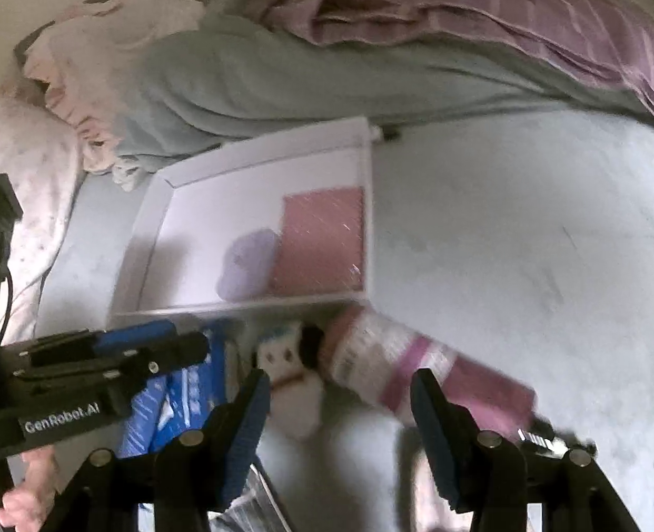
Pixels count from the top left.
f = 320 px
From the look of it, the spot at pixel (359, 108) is 328 millimetres from the camera.
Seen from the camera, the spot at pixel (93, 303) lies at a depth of 343 millimetres.
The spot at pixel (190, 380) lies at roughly 214 millimetres from the camera.
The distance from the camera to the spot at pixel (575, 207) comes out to 231 millimetres.
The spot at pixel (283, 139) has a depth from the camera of 324 millimetres.
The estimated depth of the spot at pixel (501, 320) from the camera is 207 millimetres.
